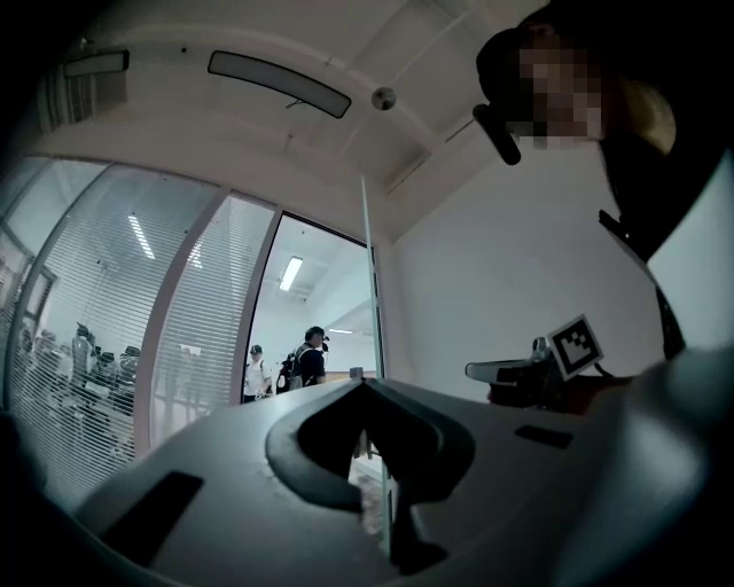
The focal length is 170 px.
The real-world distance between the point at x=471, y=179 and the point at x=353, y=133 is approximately 1.1 metres.
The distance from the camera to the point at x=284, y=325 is 3.5 metres.
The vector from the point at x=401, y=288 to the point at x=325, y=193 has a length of 1.2 metres.
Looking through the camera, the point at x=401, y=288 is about 1.6 metres away.
